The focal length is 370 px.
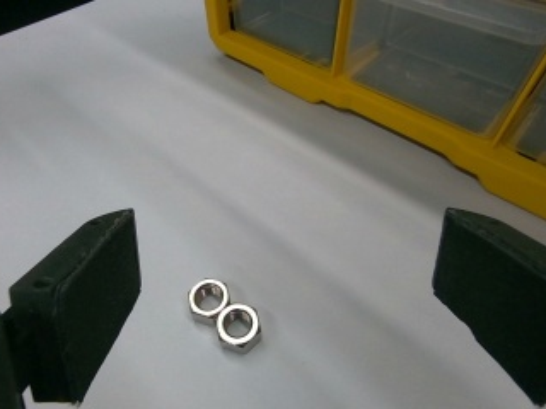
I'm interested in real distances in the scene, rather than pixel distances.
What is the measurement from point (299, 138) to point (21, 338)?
237 mm

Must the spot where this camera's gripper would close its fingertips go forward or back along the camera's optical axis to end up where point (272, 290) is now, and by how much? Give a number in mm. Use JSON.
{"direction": "forward", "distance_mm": 87}

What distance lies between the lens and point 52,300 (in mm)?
60

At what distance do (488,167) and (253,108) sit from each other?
0.173 m

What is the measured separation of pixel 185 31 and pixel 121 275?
372mm

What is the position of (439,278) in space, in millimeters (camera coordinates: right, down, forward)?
(44, 20, 100)

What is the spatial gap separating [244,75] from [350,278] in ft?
0.704

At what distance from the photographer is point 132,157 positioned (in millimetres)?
266

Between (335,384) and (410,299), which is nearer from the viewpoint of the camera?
(335,384)

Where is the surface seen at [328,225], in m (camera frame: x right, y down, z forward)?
(0.033, 0.013, 0.227)

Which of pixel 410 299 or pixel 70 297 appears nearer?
pixel 70 297

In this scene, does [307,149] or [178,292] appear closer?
[178,292]

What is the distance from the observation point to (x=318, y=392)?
0.167 m

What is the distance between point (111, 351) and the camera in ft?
0.583

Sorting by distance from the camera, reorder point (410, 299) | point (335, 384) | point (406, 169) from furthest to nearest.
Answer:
point (406, 169) → point (410, 299) → point (335, 384)

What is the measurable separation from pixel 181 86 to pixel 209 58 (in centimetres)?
5.0

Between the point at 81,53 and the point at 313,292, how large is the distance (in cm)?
33.9

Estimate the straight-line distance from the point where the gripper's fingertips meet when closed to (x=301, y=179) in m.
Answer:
0.141

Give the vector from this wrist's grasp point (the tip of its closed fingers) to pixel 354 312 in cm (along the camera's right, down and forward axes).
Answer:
(3.8, 4.9, 7.9)

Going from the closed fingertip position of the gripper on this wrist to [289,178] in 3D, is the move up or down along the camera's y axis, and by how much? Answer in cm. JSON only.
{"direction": "up", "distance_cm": 2.4}

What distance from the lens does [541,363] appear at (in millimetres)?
71

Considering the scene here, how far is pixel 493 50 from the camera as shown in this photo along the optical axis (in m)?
0.205

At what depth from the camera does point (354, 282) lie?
20.2cm

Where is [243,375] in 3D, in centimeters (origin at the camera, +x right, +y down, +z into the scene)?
(-1.4, 8.0, 17.2)

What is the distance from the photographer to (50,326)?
0.198ft

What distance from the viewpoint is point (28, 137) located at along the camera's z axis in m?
0.283

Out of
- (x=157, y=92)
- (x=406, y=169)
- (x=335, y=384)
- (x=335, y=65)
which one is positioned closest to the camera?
(x=335, y=384)
